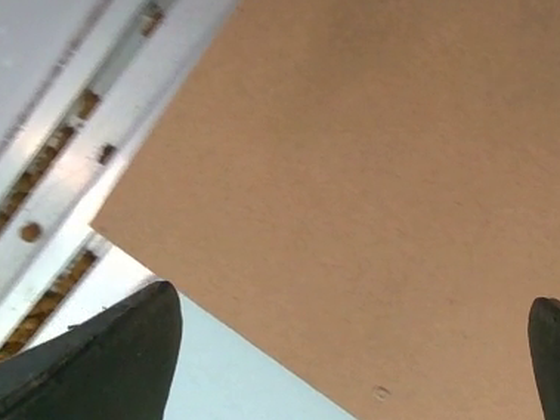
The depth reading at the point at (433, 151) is 18.3cm.
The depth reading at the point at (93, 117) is 20.5cm.
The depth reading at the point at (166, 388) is 14.5cm.
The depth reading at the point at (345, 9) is 17.6cm.
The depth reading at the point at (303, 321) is 20.9cm.
